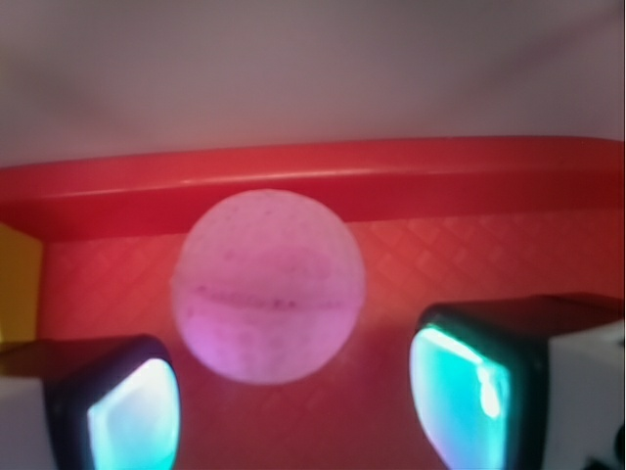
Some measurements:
the surface at (481, 105) distance from viewpoint = 80 mm.
distance from camera to the surface at (541, 279) = 93 mm.
depth to the surface at (221, 216) = 62 mm.
the surface at (179, 224) camera depth = 91 mm.
